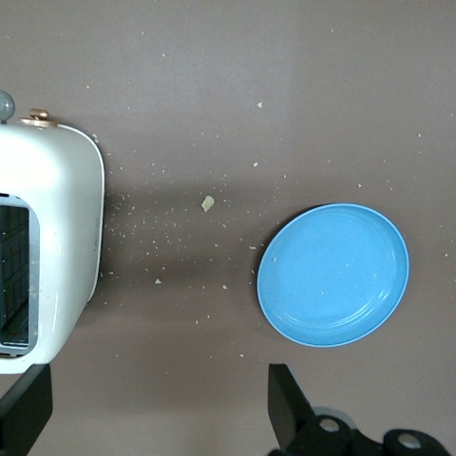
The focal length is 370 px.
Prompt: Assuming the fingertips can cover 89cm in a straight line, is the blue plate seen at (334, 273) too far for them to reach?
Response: No

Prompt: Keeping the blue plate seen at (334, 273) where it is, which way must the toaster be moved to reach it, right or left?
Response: Right

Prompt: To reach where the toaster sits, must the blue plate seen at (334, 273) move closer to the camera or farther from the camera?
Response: Closer

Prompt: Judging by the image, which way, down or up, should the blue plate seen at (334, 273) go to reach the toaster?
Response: Up

